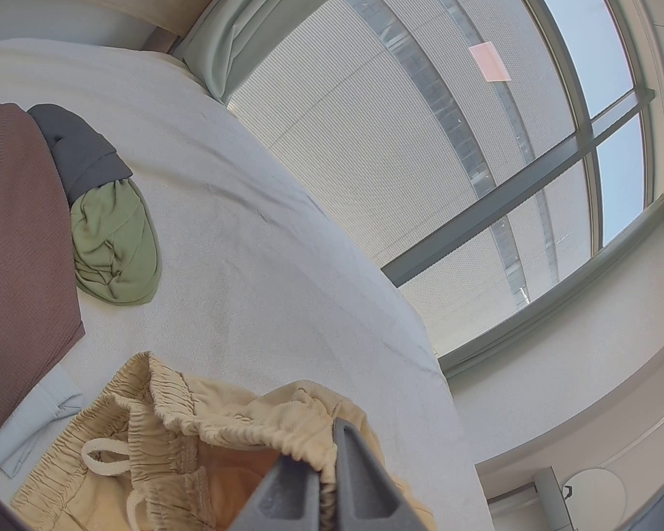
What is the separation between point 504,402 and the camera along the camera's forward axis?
4.774 feet

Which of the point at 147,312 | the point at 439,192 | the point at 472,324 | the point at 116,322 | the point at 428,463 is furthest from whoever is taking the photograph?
the point at 472,324

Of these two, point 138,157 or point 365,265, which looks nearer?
point 138,157

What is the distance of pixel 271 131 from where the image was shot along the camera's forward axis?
3.554ft

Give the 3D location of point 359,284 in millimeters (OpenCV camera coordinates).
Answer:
(99, 66, 882)

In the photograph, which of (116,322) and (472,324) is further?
(472,324)

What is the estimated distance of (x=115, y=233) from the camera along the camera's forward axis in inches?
7.60

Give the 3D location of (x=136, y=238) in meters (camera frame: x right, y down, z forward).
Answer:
(-0.198, -0.032, 0.213)

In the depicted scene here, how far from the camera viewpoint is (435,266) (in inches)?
58.51

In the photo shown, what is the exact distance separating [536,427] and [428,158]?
1.863 meters

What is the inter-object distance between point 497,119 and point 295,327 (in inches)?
59.28

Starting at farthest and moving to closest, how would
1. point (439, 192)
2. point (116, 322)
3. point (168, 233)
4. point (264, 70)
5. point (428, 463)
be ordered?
1. point (439, 192)
2. point (264, 70)
3. point (428, 463)
4. point (168, 233)
5. point (116, 322)

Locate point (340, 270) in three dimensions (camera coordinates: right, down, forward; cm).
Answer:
(2.7, 1.4, 78.9)

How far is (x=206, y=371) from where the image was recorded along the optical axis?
22.6 centimetres

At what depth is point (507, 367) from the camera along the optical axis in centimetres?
158.4

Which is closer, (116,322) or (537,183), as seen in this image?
(116,322)

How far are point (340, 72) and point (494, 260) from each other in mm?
1419

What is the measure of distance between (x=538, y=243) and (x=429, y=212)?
87.9cm

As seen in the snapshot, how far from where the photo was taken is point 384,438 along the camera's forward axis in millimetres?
401

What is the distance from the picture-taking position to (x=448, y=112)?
1.110 meters

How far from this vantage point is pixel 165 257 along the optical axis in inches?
10.59

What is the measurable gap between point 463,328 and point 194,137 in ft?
6.753

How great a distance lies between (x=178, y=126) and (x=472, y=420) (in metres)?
2.273
